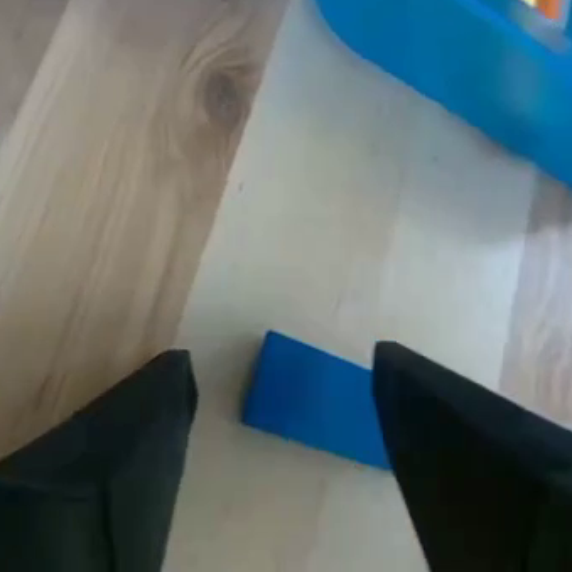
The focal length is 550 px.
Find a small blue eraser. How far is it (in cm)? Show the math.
Location: (309, 404)
Edge pixels: (312, 445), (341, 360)
Size in the image = sqrt((341 - 312)**2 + (445 - 360)**2) = 90 px
Physical size ~ 1.9 cm
Distance from the camera = focal length * physical size / size in the image = 550 * 1.9 / 90 = 11.6 cm
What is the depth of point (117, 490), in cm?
6.3
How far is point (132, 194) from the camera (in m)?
0.11
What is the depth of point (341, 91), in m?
0.13
